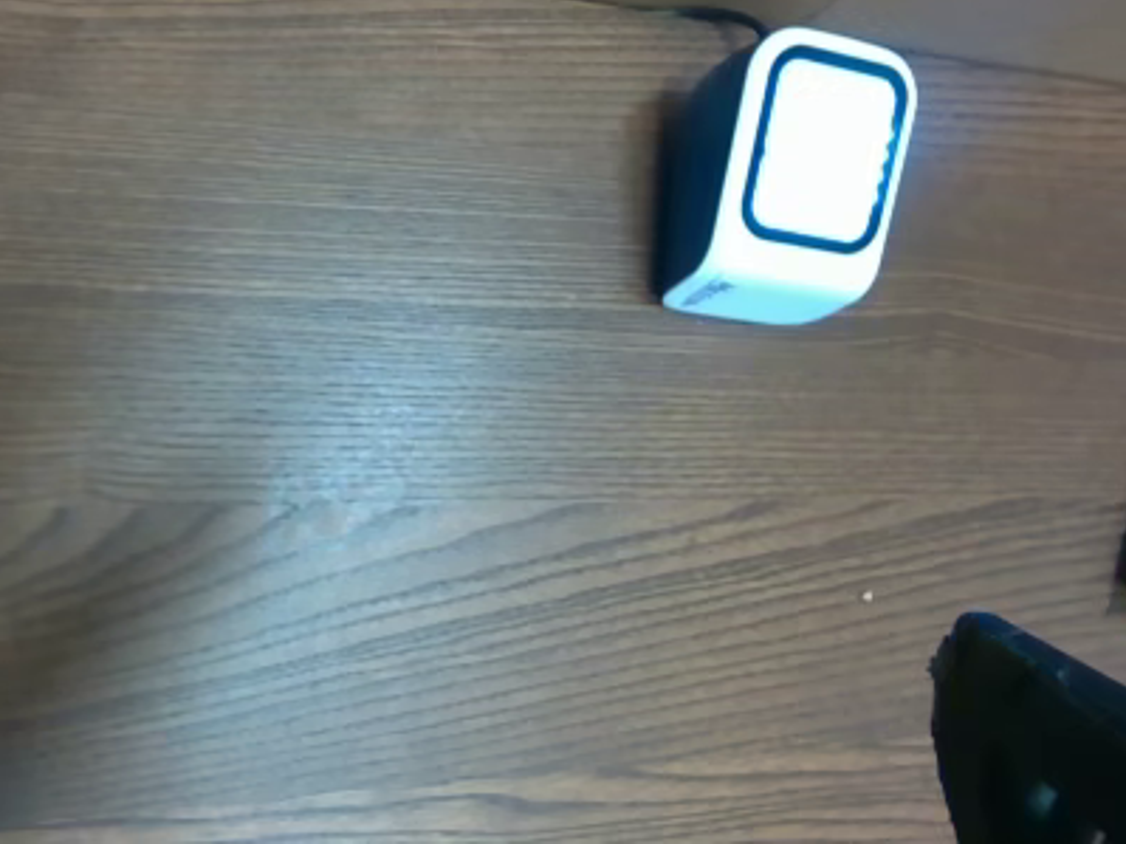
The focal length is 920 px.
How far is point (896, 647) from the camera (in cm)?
46.8
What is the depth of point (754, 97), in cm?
39.5
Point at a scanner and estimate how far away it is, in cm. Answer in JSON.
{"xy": [791, 179], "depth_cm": 40.4}
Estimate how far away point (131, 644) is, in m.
0.369
